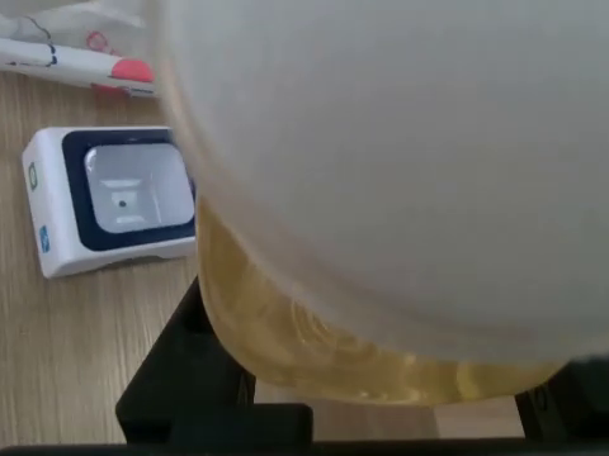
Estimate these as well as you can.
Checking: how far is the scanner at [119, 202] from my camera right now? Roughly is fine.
The camera is 12 in from the scanner at [119, 202].
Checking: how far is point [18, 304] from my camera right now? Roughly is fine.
The camera is 12 in from point [18, 304].
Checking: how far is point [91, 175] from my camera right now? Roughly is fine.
The camera is 11 in from point [91, 175].
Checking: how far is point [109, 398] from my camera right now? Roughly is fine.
The camera is 12 in from point [109, 398].
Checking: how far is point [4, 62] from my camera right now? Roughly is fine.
The camera is 11 in from point [4, 62].
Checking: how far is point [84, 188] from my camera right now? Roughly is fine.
The camera is 11 in from point [84, 188].
